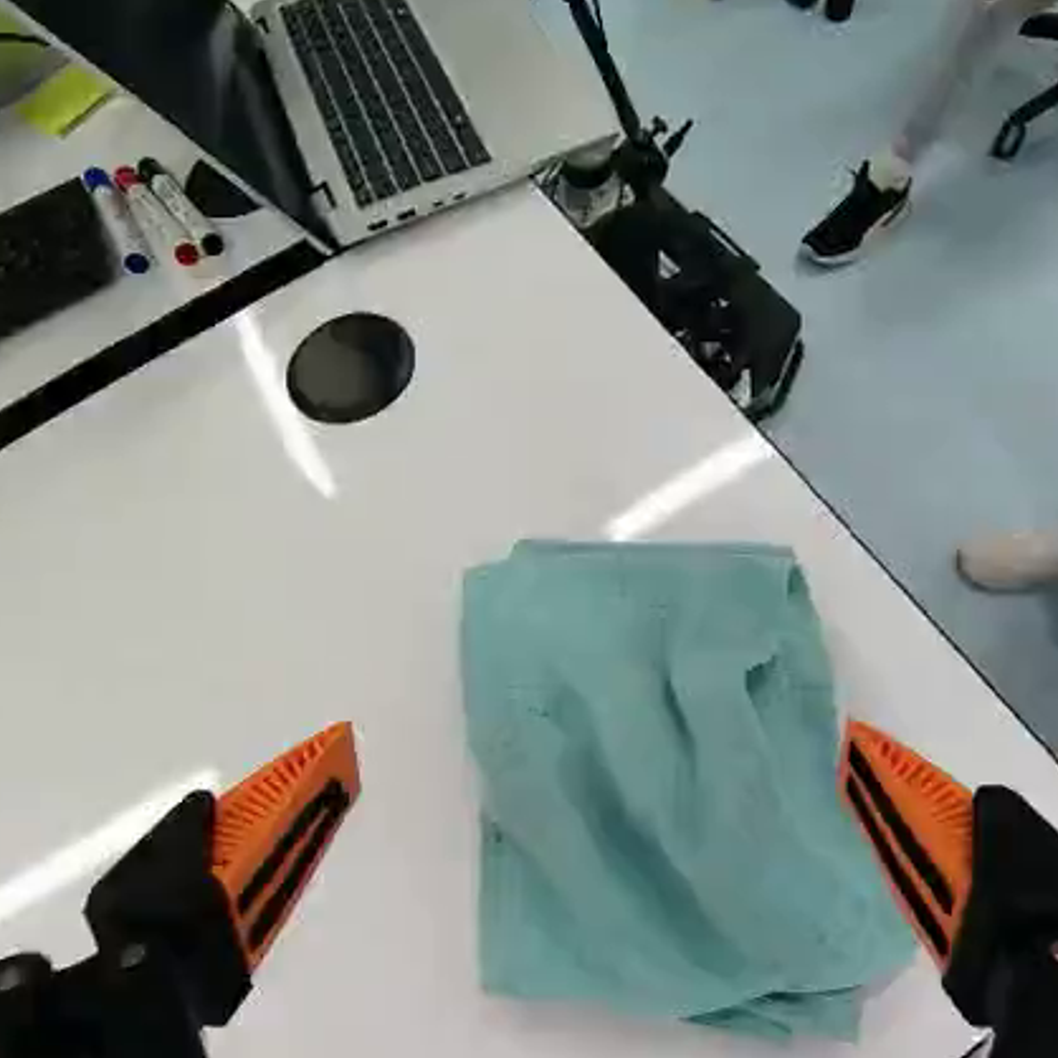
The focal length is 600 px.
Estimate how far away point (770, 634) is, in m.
0.29
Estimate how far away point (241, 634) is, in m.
0.35
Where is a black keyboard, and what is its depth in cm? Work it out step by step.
Location: (401, 125)
Edges: (319, 110), (439, 63)
Size in the image = sqrt((439 - 319)**2 + (110 - 63)**2) = 129 px
Actual size ~ 10.1 cm
Depth = focal length * actual size / size in the image = 600 * 10.1 / 129 = 47.0 cm
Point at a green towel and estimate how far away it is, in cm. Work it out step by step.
Location: (677, 864)
Edges: (673, 544), (700, 1022)
Size in the image = sqrt((700 - 673)**2 + (1022 - 544)**2) = 479 px
Actual size ~ 22.3 cm
Depth = focal length * actual size / size in the image = 600 * 22.3 / 479 = 27.9 cm
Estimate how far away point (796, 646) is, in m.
0.29
